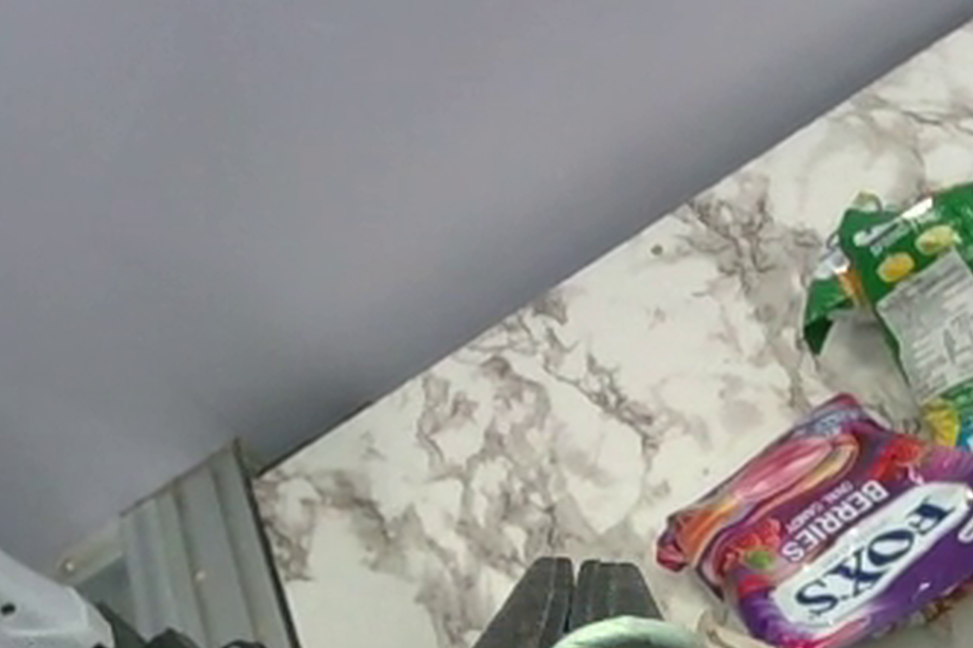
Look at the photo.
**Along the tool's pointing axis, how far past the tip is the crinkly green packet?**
31 centimetres

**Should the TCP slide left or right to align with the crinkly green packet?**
right

